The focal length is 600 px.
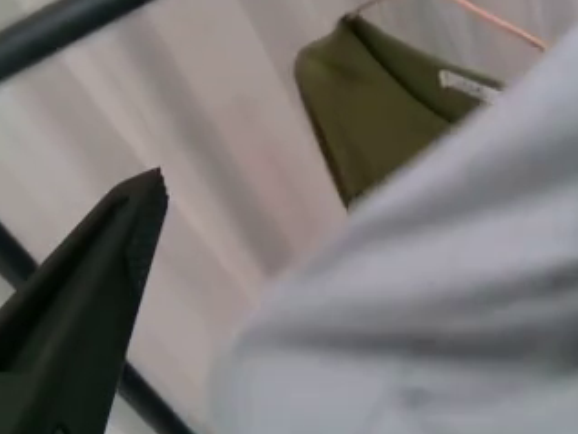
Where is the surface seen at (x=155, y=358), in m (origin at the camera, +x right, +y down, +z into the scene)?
(-0.286, 0.309, 1.338)

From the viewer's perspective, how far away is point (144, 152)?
43.96 inches

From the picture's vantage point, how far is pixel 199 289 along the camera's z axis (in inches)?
50.80

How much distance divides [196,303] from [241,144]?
36.8cm

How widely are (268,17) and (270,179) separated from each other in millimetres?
326

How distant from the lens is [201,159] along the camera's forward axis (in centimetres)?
115.7

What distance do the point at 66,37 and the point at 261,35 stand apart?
0.716 metres

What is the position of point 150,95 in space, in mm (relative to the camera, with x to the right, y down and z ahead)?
(-241, -215, 1069)

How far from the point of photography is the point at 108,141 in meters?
1.089

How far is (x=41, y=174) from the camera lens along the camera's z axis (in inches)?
42.24

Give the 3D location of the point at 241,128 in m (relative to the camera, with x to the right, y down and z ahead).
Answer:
(-0.088, -0.172, 1.159)

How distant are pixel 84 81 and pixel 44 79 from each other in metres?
0.061

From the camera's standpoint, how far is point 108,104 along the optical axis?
3.459ft

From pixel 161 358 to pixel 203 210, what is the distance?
367 mm

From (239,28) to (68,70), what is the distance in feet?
0.965

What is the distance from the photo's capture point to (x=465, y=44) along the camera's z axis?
1180mm

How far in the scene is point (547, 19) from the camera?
4.113ft

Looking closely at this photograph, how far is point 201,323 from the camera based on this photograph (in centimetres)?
133.1
